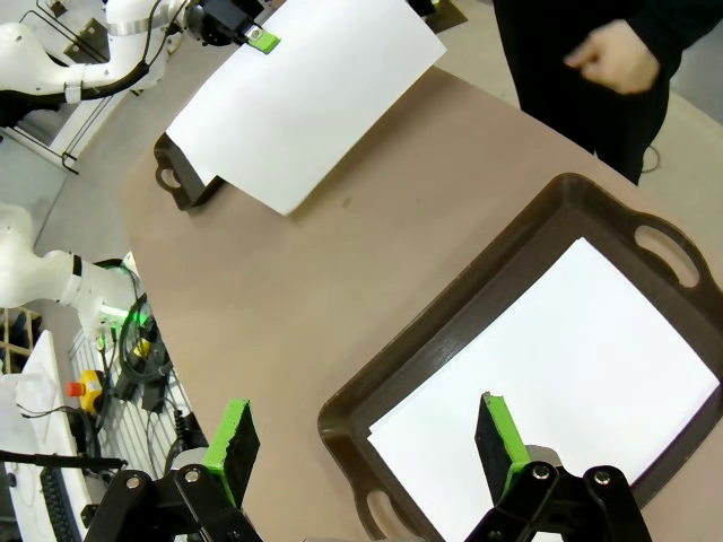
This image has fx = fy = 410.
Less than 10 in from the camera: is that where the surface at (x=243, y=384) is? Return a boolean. false
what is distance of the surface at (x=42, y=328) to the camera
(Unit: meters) 2.805 m
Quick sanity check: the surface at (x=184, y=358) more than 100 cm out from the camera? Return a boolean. false
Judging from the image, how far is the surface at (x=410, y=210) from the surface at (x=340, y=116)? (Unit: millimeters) 143 mm
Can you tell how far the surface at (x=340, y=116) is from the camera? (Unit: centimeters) 46.7 cm
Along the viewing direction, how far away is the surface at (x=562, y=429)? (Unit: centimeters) 32.7 cm
